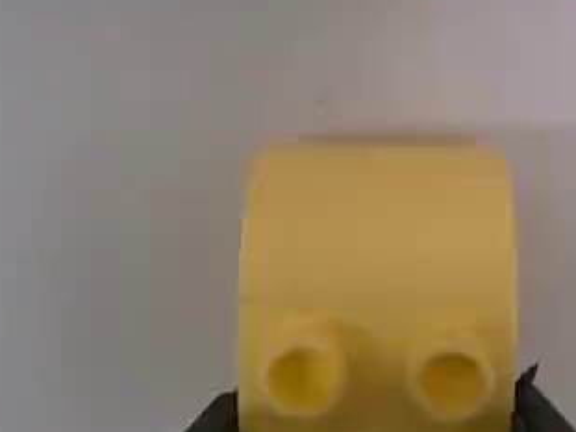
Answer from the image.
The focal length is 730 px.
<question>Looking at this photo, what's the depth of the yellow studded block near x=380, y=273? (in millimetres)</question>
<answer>It's about 83 mm away.</answer>
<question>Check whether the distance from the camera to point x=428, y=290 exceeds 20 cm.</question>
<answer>no</answer>
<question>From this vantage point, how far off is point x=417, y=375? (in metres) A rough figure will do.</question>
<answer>It's 0.08 m away.</answer>
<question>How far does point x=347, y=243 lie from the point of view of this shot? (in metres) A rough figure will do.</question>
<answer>That's 0.09 m.</answer>
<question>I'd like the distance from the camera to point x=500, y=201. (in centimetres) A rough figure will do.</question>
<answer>9 cm, roughly.</answer>
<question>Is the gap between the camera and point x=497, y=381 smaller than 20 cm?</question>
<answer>yes</answer>
